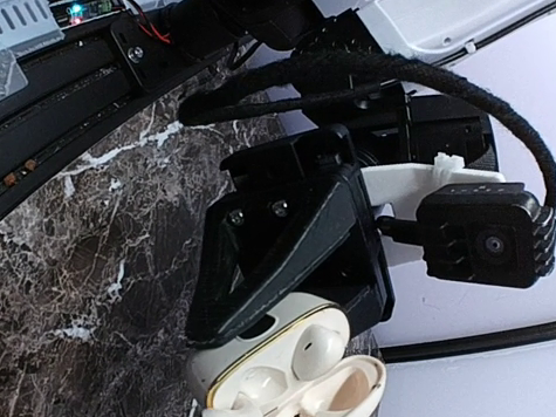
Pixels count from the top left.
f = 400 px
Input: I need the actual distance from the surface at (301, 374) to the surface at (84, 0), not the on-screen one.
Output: 316 millimetres
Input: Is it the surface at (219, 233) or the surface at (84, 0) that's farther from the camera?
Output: the surface at (84, 0)
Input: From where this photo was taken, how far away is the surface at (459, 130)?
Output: 215 millimetres
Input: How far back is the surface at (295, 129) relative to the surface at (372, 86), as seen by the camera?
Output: 360 millimetres
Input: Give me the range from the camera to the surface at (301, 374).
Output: 112 millimetres
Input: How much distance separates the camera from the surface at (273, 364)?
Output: 110 millimetres
